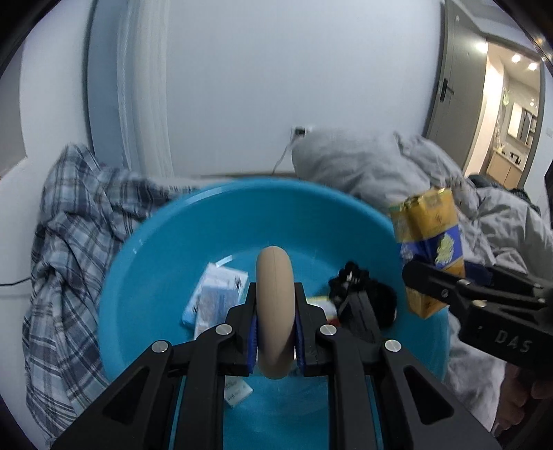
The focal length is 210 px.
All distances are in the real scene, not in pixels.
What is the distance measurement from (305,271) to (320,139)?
30.1 cm

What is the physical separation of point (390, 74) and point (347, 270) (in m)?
1.622

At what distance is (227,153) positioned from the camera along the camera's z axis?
1.250 metres

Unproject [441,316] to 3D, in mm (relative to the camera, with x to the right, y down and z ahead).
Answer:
(165, 83, 153)

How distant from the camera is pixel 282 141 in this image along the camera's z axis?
1287mm

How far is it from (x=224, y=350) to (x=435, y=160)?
1.721 ft

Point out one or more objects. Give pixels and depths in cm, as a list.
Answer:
- boxes (214, 297): 21.0 cm

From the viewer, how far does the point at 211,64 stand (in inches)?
33.36

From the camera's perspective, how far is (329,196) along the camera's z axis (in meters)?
0.291

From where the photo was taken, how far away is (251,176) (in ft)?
4.610

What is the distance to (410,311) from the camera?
0.128m

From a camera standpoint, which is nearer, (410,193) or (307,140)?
(410,193)

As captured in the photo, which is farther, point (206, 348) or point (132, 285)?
point (132, 285)

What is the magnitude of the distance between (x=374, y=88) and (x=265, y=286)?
5.337ft

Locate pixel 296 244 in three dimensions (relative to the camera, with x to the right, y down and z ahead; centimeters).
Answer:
(3.2, 1.7, 32.5)

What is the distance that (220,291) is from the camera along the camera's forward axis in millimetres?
218

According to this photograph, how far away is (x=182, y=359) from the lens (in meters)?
0.062

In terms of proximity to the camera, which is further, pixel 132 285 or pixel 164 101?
pixel 164 101
